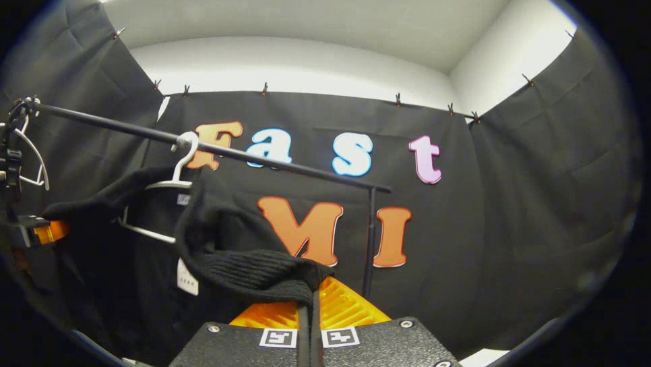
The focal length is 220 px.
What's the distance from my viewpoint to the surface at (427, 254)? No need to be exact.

88 centimeters.

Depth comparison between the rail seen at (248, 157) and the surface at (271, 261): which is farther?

The rail seen at (248, 157).

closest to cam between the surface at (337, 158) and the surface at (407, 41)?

The surface at (337, 158).

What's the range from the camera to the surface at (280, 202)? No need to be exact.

94 centimeters.

